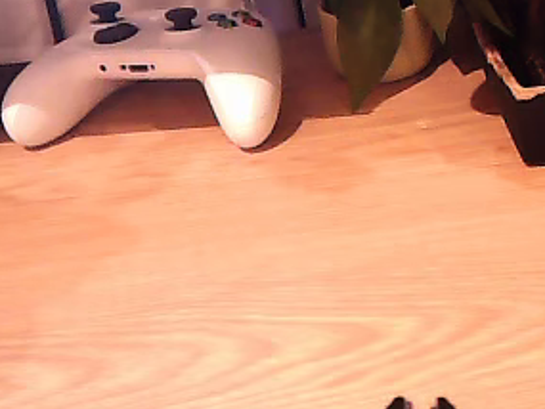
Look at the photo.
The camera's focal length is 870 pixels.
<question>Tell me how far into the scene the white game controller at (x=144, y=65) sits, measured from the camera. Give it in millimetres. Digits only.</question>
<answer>493</answer>
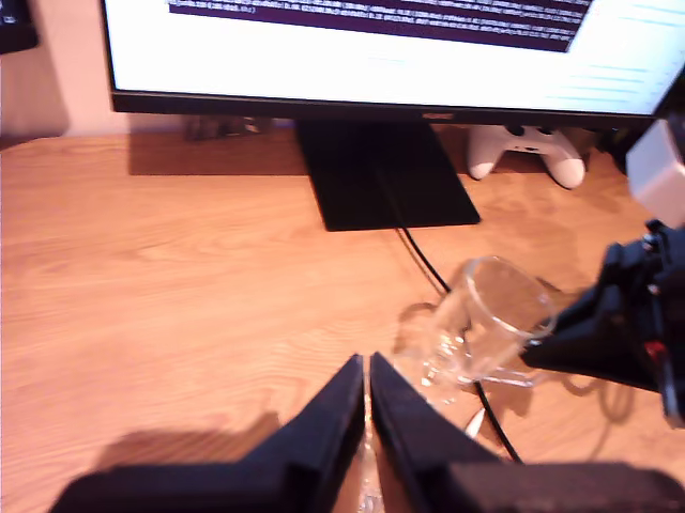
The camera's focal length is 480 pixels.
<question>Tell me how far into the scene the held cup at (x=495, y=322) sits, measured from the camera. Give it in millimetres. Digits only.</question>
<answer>287</answer>
